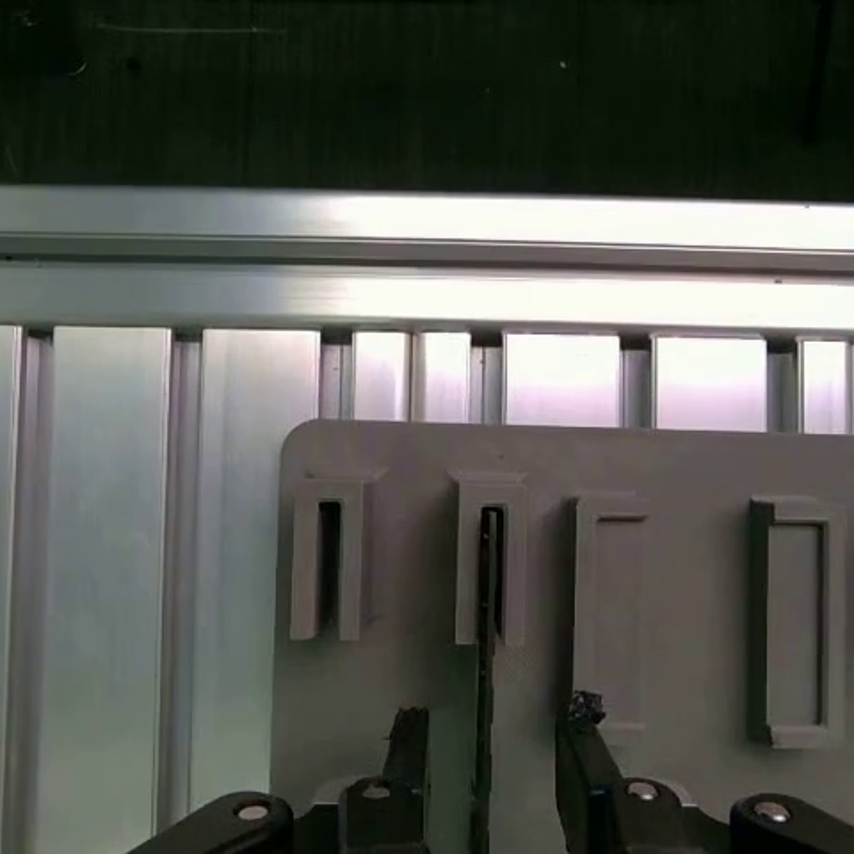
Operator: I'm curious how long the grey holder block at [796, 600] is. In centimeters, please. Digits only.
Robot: 5.9
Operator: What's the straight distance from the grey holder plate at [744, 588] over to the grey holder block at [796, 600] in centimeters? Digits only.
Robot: 1.2
